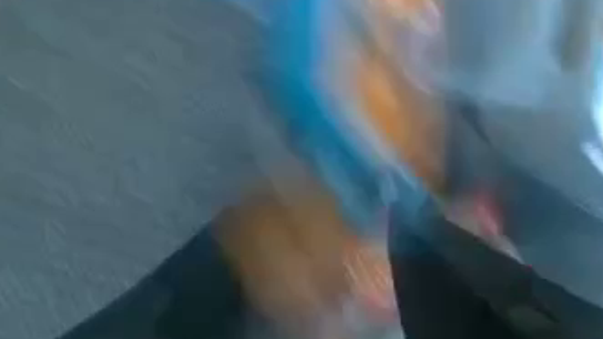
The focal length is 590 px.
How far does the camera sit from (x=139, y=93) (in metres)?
0.24

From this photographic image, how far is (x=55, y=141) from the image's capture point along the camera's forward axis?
22.1 cm

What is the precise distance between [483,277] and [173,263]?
3.8 centimetres

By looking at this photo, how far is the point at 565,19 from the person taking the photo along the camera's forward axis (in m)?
0.34

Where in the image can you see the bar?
(347, 53)

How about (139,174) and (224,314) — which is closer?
(224,314)

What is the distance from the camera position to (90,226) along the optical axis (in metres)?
0.23

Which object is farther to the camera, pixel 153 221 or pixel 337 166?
pixel 153 221

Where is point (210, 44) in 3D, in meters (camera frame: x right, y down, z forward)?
(-0.041, -0.056, 0.261)

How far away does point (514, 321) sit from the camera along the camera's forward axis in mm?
64

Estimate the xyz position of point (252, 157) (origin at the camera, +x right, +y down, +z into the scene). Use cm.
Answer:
(-2.3, -0.6, 27.4)

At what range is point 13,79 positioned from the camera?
0.694 ft

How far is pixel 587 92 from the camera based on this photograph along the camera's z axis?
32.5 cm

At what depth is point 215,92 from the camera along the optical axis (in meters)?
0.26

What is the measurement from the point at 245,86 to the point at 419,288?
0.643ft

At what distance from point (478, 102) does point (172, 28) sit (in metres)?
0.18

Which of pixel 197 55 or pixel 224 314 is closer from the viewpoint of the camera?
pixel 224 314

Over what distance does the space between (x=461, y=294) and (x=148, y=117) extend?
0.629ft
